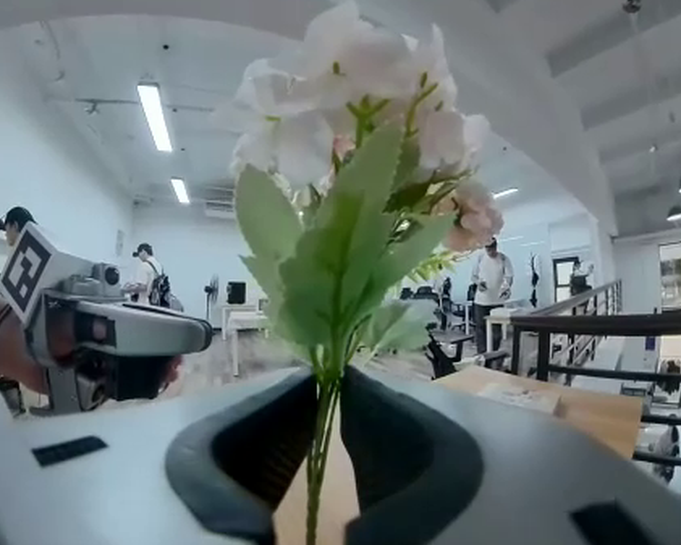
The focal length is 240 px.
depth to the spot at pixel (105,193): 3365 mm
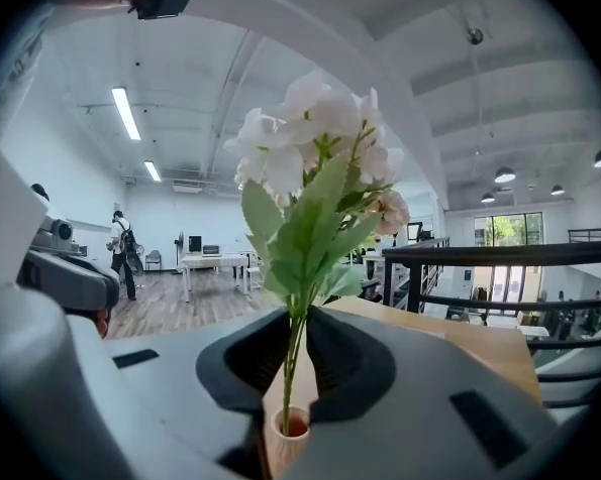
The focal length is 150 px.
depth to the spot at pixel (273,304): 2466 mm
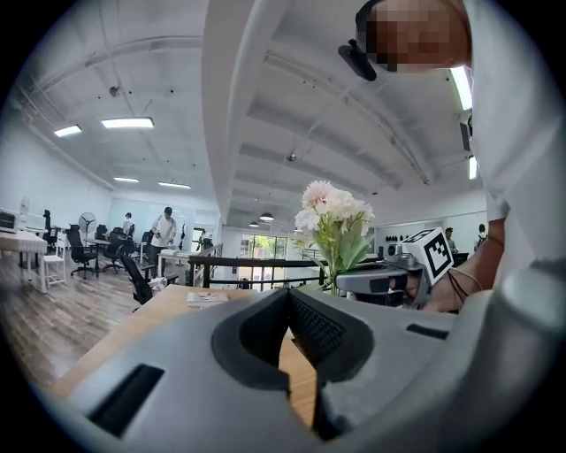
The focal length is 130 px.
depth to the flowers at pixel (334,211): 175 mm
